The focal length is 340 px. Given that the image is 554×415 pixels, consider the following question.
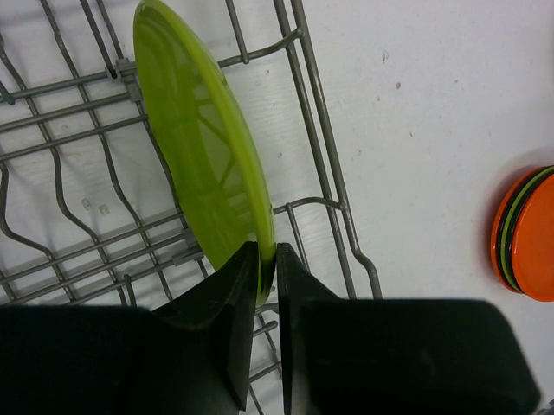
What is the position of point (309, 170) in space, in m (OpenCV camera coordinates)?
(0.025, -0.034, 0.277)

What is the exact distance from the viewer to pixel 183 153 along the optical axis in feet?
0.644

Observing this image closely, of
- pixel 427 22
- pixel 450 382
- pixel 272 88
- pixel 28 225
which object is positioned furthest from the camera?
pixel 427 22

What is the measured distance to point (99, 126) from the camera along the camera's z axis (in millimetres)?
212

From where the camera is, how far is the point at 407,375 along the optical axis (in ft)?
0.099

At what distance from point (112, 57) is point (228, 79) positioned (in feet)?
0.245

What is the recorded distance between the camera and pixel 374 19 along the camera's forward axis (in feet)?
0.903

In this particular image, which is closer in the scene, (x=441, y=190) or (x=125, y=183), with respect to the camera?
(x=125, y=183)

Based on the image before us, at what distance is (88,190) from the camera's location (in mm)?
218

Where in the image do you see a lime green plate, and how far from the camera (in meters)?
[203,147], 0.174 meters

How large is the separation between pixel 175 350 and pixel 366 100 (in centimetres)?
27.8

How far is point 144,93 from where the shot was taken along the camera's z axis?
19.3cm

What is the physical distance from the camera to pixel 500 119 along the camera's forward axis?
0.352 m

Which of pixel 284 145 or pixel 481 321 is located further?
pixel 284 145

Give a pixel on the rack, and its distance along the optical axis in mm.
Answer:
(52, 173), 208 mm

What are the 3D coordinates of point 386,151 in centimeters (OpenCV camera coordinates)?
(9.6, -5.4, 30.3)

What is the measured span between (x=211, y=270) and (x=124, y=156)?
102mm

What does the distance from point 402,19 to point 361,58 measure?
5.3 centimetres

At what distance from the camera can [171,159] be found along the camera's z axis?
0.690ft
